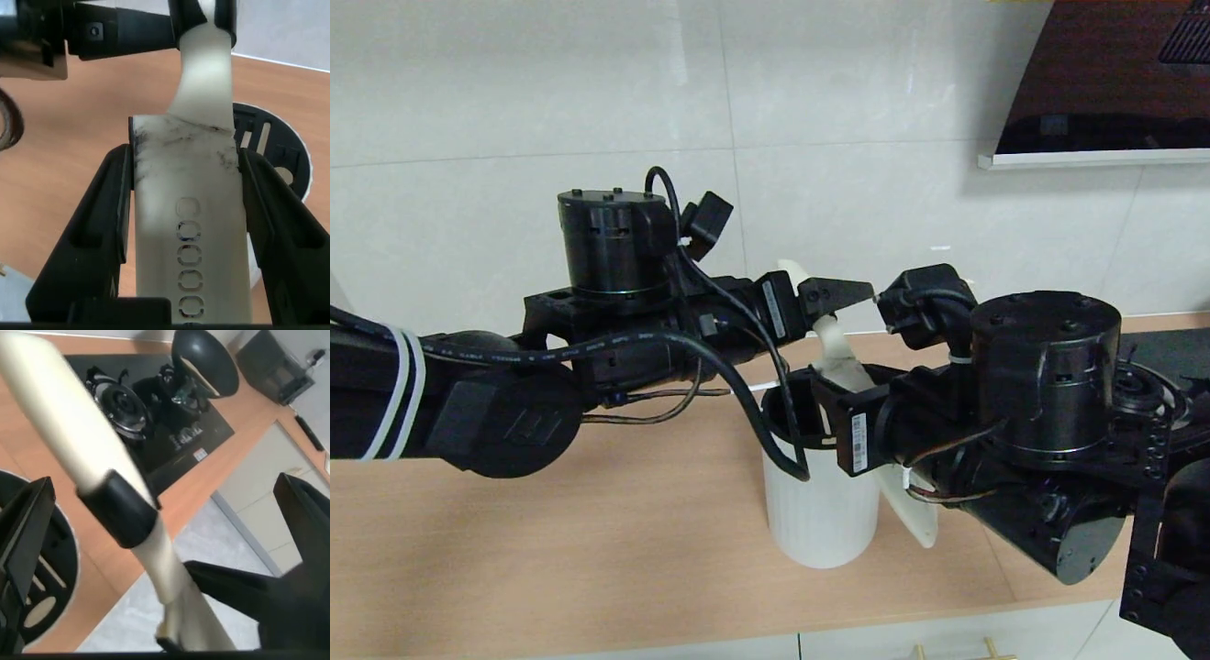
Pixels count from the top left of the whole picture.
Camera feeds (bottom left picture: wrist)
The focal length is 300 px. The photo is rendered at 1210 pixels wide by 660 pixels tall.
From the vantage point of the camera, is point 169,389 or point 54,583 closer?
point 54,583

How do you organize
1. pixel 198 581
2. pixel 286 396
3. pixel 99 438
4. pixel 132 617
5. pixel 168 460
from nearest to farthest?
pixel 99 438 < pixel 198 581 < pixel 168 460 < pixel 132 617 < pixel 286 396

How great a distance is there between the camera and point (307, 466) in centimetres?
182.2

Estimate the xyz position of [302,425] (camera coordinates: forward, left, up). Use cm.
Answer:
(195.0, -86.8, 43.8)

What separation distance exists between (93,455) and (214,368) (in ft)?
2.895

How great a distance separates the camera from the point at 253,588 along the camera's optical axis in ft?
0.548

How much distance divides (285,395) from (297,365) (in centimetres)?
17.7

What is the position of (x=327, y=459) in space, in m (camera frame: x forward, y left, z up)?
(1.965, -1.029, 0.225)

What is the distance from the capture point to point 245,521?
216.2 centimetres

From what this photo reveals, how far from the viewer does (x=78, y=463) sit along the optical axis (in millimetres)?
88

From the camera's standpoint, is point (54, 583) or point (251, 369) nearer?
point (54, 583)

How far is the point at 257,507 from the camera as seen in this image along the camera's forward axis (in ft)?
6.819

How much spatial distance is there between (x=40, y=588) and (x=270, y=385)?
1.804 m

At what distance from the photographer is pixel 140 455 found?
0.663 metres

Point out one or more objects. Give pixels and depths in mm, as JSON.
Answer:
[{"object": "handle", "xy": [62, 422], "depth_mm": 85}, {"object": "black pan", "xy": [204, 357], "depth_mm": 850}, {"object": "stove", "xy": [136, 408], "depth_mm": 680}]

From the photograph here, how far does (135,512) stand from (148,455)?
23.39 inches

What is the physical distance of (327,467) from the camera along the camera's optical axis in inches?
74.32

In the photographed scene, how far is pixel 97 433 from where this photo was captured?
0.302 ft
